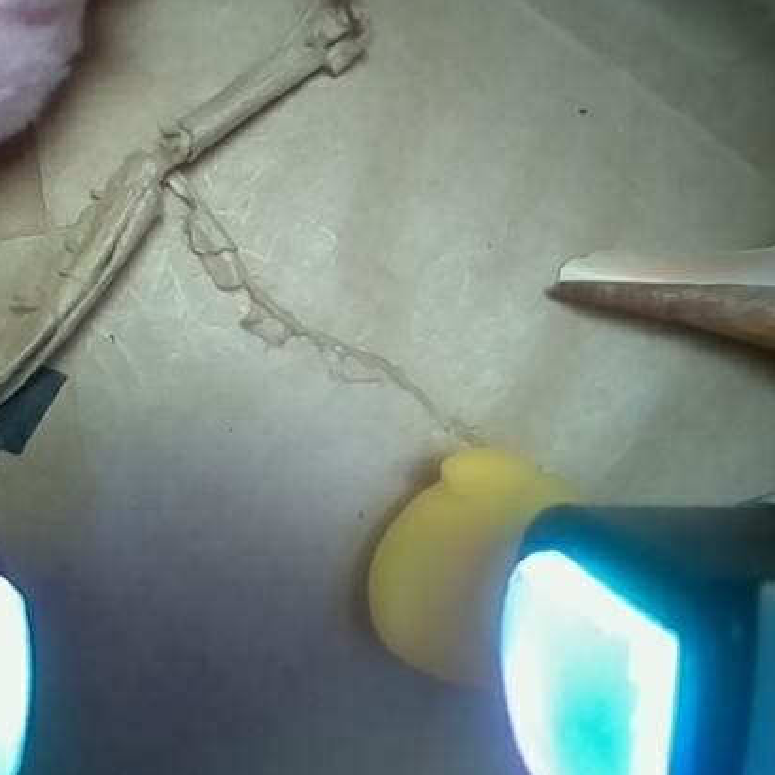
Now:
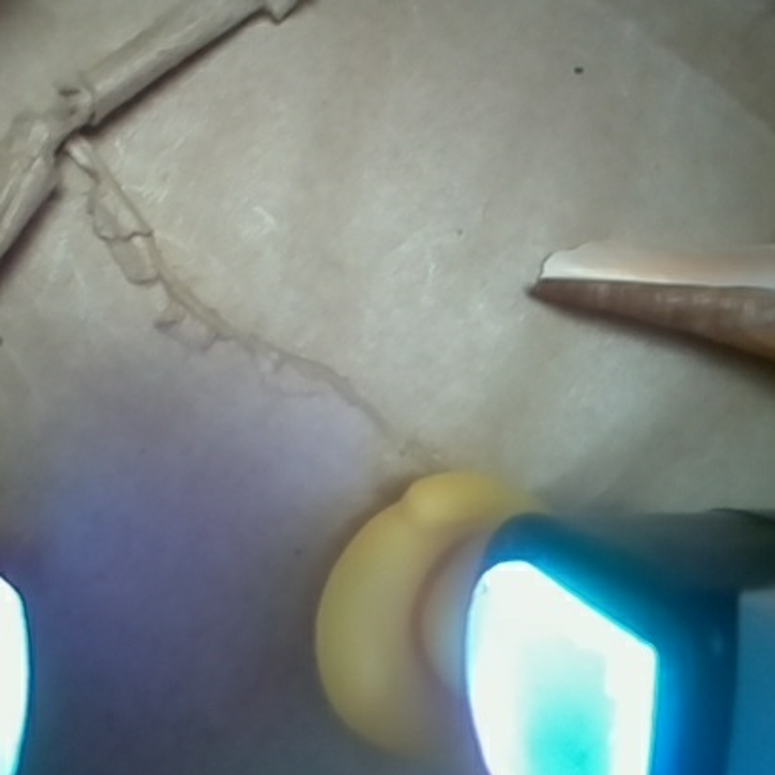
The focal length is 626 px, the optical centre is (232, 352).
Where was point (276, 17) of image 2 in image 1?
[334, 73]
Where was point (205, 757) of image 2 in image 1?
[286, 691]
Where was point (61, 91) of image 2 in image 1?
[164, 135]
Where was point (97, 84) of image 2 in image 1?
[194, 128]
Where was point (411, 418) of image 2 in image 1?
[453, 399]
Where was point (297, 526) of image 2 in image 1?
[361, 490]
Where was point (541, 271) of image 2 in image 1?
[558, 275]
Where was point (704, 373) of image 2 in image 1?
[697, 359]
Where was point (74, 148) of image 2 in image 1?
[173, 180]
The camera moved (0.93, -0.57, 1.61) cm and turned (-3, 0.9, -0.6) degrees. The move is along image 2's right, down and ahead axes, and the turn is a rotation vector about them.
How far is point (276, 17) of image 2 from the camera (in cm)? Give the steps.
Match in image 1: (334, 73)
Lens distortion: small
Corrected for the turn = (334, 73) rotated by (3, -0.9, 0.6) degrees = (330, 35)
Shift in x = 330 - 276 = 54 px
Pixels from centre = 330 - 232 = 98 px
Depth = (focal length * move right - pixels from centre * move ahead) / shift = (626 * 0.93 - 98 * 1.61) / 54 = (582.18 - 157.78) / 54 = 424.4 / 54 = 7.9 cm
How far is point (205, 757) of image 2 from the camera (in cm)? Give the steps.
Match in image 1: (286, 691)
Lens distortion: too large to triangulate
Estimated depth ≈ 7.5 cm
